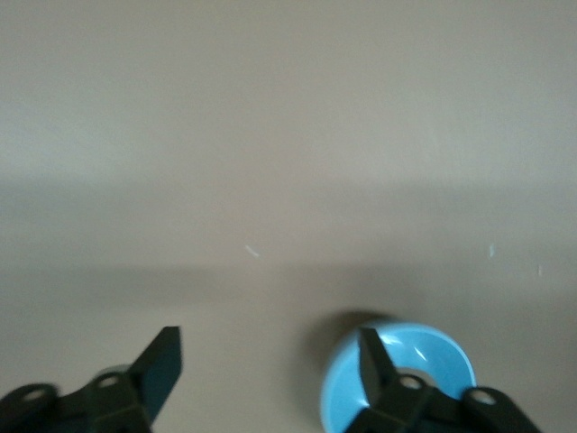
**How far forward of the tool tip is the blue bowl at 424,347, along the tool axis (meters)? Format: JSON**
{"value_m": 0.150}

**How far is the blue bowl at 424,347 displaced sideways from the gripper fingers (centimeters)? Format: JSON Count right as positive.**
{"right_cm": 13.2}

